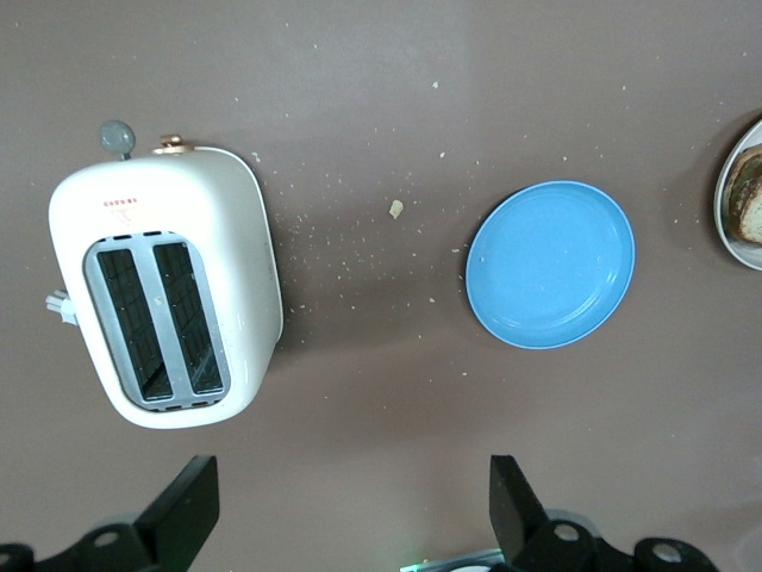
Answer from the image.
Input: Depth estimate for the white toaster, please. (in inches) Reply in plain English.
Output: The camera's distance to the white toaster comes out to 13.4 inches.
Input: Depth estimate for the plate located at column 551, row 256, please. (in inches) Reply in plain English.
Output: The camera's distance to the plate located at column 551, row 256 comes out to 21.1 inches.
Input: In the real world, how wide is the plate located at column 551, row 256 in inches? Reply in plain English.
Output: The plate located at column 551, row 256 measures 7.7 inches across.
